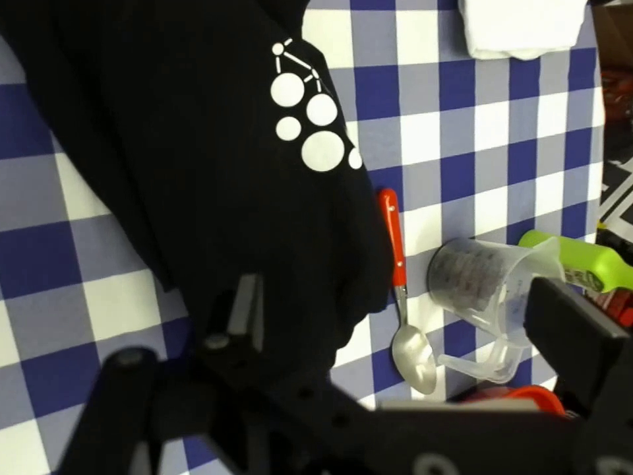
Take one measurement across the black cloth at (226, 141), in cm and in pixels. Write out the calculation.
True size ≈ 15.5 cm
Opposite edges: (110, 208), (331, 82)
Size in the image = √((331 - 110)² + (208 - 82)²) = 254 px
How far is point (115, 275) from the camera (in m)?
0.321
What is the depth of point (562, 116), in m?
0.495
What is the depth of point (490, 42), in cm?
40.7
